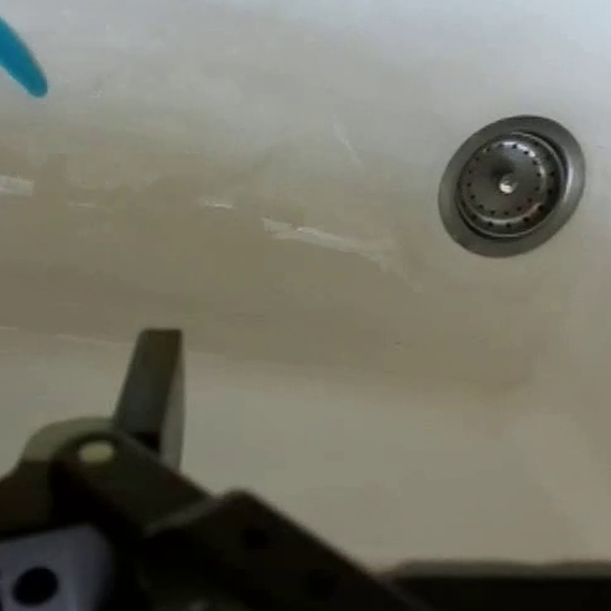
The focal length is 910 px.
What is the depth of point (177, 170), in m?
0.620
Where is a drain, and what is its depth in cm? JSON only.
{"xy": [511, 186], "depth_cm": 67.3}
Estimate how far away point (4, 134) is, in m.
0.588
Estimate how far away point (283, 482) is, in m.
0.638
